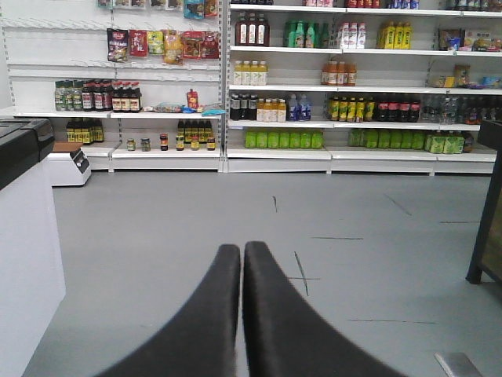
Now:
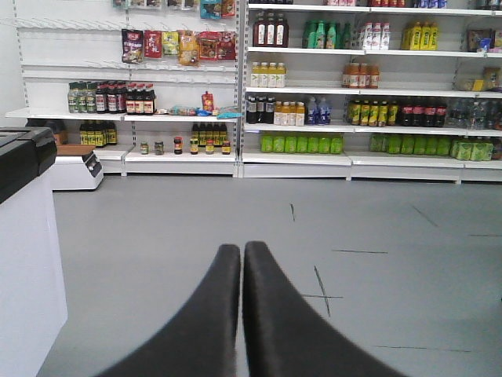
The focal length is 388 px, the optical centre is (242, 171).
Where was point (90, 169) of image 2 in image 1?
[78, 165]
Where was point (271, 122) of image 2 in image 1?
[254, 118]
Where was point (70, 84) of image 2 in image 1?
[57, 82]
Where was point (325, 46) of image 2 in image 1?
[304, 45]
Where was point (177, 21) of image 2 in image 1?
[161, 21]
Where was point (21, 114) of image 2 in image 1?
[8, 112]
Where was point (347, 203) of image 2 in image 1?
[326, 195]
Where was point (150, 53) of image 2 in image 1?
[136, 51]
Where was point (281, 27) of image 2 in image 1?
[262, 26]
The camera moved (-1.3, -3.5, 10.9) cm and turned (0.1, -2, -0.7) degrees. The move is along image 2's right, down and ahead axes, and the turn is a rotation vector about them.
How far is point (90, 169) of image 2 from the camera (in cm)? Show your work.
Same point in image 1: (78, 165)
Lens distortion: small
Without the rotation = (78, 165) rotated by (-0.1, 2, 0.7) degrees = (94, 164)
Disparity in y = 164 - 169 = -5 px, too small to triangulate
Depth by eye: about 275.0 cm
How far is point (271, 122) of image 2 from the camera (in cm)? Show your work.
Same point in image 1: (254, 118)
Lens distortion: small
Without the rotation = (254, 118) rotated by (-0.1, 2, 0.7) degrees = (268, 119)
Disparity in x = 268 - 271 = -3 px, too small to triangulate
Depth by eye: about 314.7 cm
